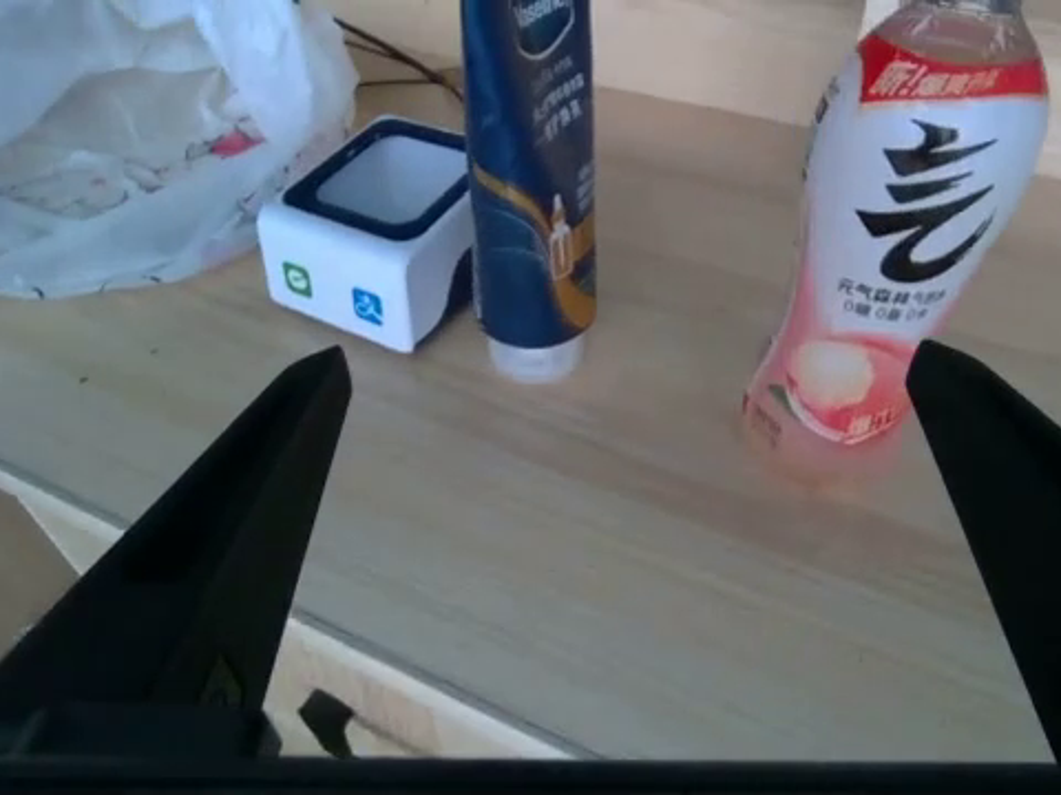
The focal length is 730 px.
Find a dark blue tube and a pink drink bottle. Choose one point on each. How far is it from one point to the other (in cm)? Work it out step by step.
Dark blue tube: pixel (536, 188), depth ≈ 27.4 cm
Pink drink bottle: pixel (898, 244), depth ≈ 20.7 cm
Difference in the image plane ≈ 11.3 cm
Depth difference = 27.4 - 20.7 = 6.7 cm
Straight-line distance = √(difference in the image plane² + depth difference²) = √(11.3² + 6.7²) = 13.1 cm
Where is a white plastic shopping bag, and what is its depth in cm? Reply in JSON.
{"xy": [87, 133], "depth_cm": 54.3}
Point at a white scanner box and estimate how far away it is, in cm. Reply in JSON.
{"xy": [372, 268], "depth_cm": 34.0}
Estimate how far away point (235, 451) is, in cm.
9.1
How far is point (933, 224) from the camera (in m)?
0.200
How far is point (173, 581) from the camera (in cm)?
7.4
